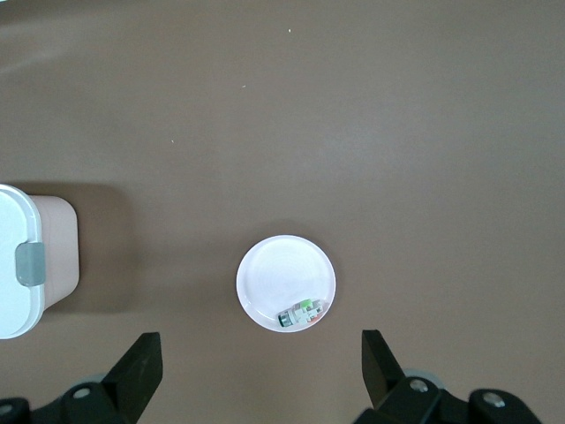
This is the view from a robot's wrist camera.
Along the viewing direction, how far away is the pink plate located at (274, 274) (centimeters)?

Approx. 64.5 centimeters.

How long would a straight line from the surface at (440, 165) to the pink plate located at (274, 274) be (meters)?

Approx. 0.365 meters.

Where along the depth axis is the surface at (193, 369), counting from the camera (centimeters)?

Approx. 66.9 centimeters.

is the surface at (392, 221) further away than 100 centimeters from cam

No.

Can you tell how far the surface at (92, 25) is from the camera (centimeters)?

Approx. 62.7 centimeters.

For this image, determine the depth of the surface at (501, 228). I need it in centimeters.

Approx. 62.4 centimeters.

